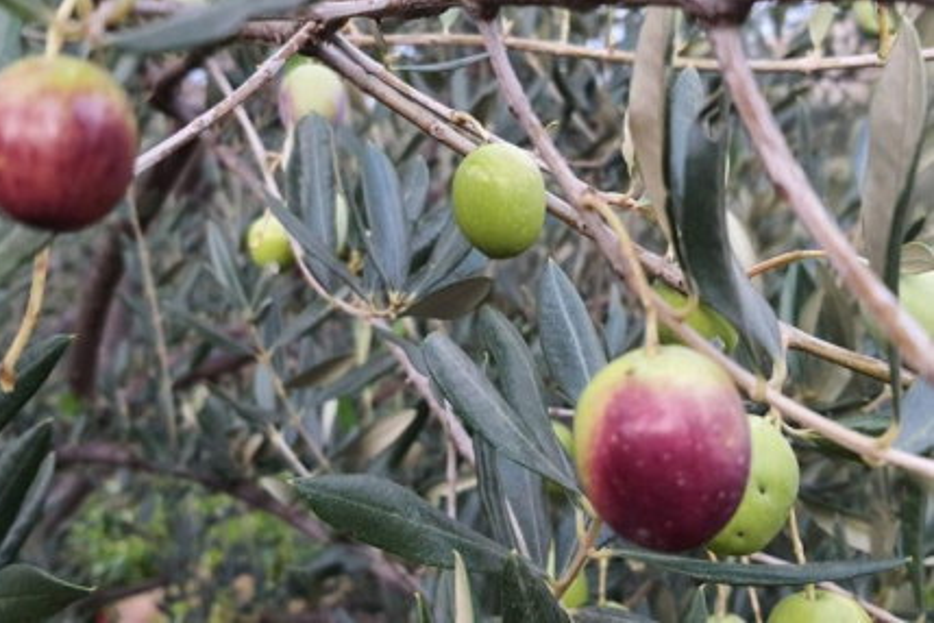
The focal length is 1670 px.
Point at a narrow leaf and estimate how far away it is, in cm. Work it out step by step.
Position in the image: (710, 221)
Edge pixels: (678, 77), (752, 367)
Span in the image = √((752 - 678)² + (367 - 77)²) = 299 px
Real span ≈ 4.4 cm
Depth = focal length × real span / span in the image = 1670 × 4.4 / 299 = 24.6 cm
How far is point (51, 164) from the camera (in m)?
0.21
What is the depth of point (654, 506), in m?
0.22
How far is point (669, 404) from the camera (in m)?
0.22
